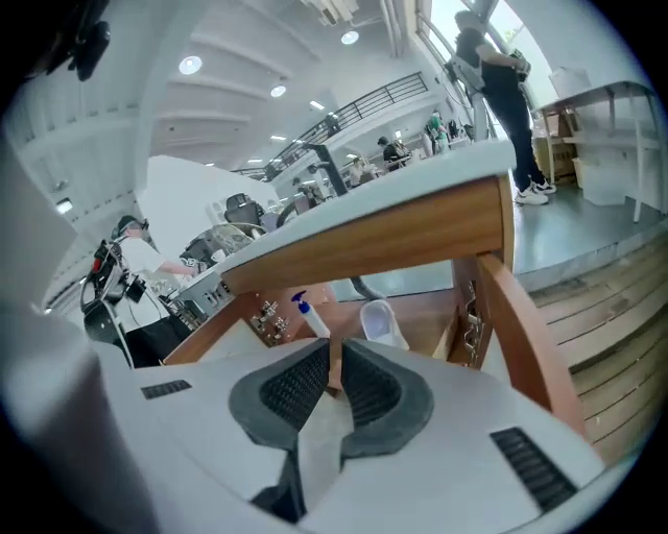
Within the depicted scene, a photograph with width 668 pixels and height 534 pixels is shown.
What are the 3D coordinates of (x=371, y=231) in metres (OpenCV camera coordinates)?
(0.037, -0.033, 0.168)

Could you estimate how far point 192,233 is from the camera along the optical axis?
2539 millimetres

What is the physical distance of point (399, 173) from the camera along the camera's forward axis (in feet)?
0.419

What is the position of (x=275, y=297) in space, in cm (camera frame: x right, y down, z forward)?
(-20.3, 11.8, 49.2)

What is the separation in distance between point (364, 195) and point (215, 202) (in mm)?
4439

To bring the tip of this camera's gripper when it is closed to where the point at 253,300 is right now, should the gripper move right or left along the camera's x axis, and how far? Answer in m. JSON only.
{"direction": "left", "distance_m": 0.238}

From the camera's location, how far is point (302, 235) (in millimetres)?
207

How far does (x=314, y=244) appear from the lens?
207 mm

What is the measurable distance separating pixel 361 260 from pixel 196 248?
9.718ft

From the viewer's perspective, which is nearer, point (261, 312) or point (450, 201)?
point (450, 201)

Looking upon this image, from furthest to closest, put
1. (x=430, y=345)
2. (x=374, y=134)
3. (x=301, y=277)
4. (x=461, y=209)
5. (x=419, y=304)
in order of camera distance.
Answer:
(x=374, y=134) > (x=419, y=304) > (x=430, y=345) > (x=301, y=277) > (x=461, y=209)

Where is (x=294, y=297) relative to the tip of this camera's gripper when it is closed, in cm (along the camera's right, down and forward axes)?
(-11.2, 4.8, 32.6)

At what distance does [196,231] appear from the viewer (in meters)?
2.635

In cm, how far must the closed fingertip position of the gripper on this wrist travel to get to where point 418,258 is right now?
12.5

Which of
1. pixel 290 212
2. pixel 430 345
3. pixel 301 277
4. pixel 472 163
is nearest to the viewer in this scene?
pixel 472 163

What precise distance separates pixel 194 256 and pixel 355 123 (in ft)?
18.985

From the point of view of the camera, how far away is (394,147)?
2191mm

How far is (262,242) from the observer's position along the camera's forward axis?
0.821ft

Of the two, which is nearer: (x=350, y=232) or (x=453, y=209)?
(x=453, y=209)

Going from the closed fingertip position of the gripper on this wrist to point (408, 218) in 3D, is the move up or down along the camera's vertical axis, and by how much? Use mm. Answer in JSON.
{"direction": "up", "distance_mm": 96}

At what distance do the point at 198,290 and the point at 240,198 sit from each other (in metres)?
1.493

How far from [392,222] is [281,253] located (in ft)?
0.564

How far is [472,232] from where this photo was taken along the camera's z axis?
12.6 cm

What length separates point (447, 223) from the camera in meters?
0.133

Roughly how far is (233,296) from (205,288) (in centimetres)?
69.0

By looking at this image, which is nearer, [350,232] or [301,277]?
[350,232]

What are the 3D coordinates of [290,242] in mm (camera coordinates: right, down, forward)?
(-67, -28, 223)
